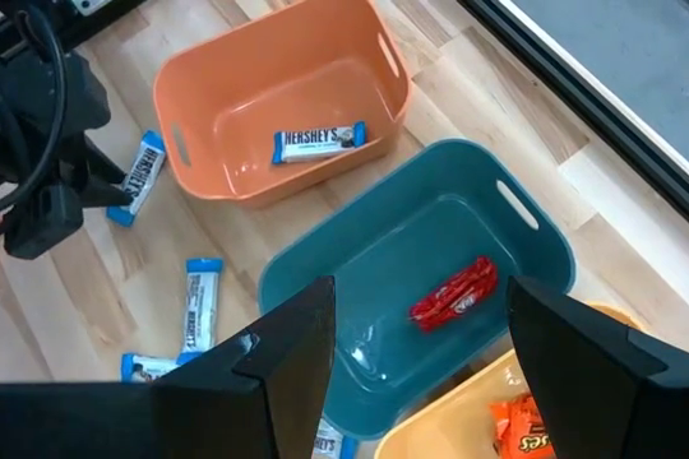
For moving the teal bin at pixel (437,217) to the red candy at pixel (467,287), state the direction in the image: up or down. down
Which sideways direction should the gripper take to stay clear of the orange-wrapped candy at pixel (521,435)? left
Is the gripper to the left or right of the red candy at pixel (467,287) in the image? left
